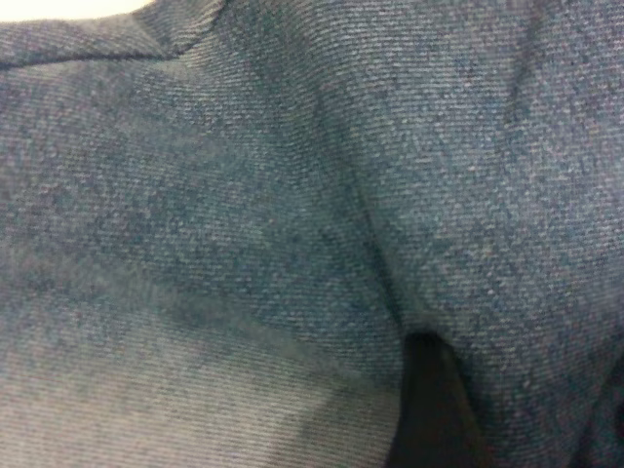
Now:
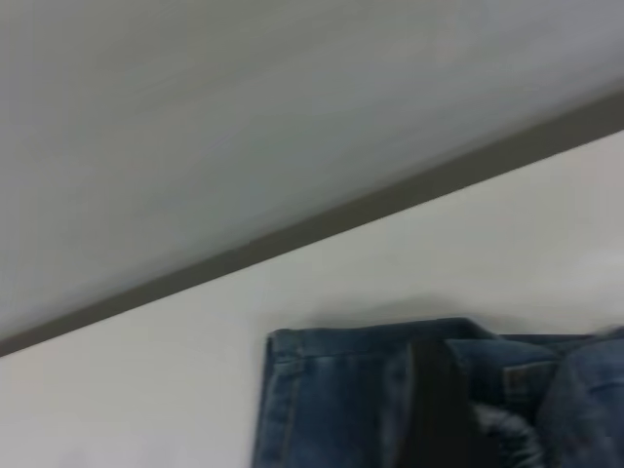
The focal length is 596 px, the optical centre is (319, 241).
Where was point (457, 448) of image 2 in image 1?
on the gripper
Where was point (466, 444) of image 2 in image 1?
on the gripper
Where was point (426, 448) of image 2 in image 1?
on the gripper
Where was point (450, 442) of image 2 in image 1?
on the gripper
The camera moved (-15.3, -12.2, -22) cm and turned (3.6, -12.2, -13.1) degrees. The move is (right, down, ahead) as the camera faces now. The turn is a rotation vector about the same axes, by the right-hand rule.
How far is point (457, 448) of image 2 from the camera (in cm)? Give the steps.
Match in image 1: it moves with the camera, so can't triangulate
Depth: about 8.4 cm
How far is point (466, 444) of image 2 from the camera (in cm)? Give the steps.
Match in image 1: it moves with the camera, so can't triangulate
Depth: about 8.6 cm
